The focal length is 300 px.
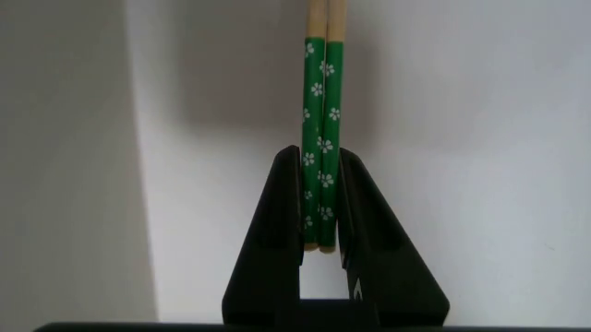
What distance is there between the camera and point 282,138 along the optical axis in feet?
0.529
